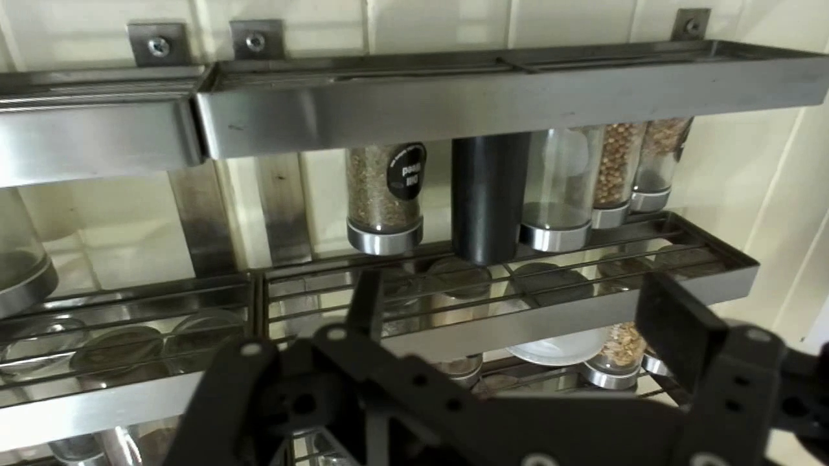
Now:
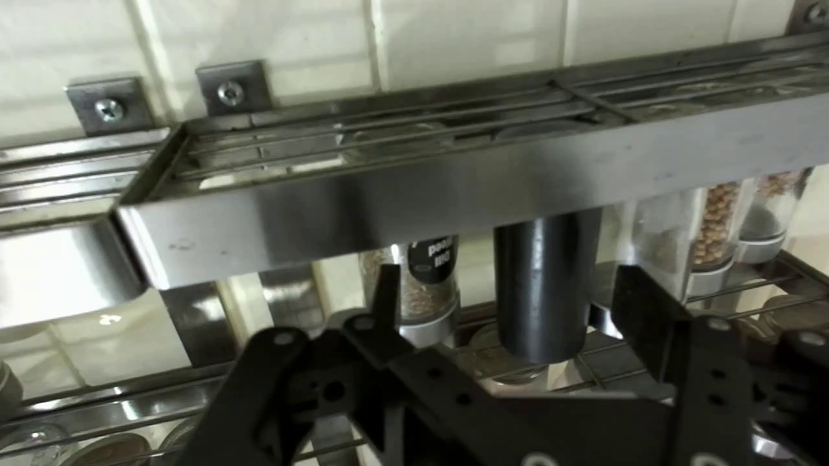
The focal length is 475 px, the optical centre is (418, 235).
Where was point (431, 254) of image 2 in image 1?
[404, 174]
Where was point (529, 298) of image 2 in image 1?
[476, 208]
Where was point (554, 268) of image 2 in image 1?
[493, 184]
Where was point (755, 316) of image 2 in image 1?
[652, 256]
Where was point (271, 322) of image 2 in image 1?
[266, 244]
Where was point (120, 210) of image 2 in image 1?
[198, 94]
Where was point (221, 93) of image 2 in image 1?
[249, 41]
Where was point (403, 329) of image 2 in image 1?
[378, 238]
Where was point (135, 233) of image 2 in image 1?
[205, 113]
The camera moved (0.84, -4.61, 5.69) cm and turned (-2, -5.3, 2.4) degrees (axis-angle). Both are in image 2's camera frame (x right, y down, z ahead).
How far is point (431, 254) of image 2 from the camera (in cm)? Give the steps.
In image 1: (404, 174)
Lens distortion: small
Without the rotation = (404, 174) rotated by (2, 5.3, -2.4) degrees = (445, 157)
Shift in y = 157 - 254 = -97 px
Pixels from centre = 157 - 235 = -78 px
Depth = (focal length * move down - pixels from centre * move ahead) / shift = (475 * (-4.61) - (-78) * 5.69) / (-97) = (-2189.75 - (-443.82)) / (-97) = -1745.93 / (-97) = 18.0 cm
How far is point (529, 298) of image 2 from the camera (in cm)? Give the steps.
In image 1: (476, 208)
Lens distortion: small
Without the rotation = (476, 208) rotated by (2, 5.3, -2.4) degrees = (520, 187)
Shift in y = 187 - 298 = -111 px
Pixels from centre = 187 - 235 = -48 px
Depth = (focal length * move down - pixels from centre * move ahead) / shift = (475 * (-4.61) - (-48) * 5.69) / (-111) = (-2189.75 - (-273.12)) / (-111) = -1916.63 / (-111) = 17.3 cm
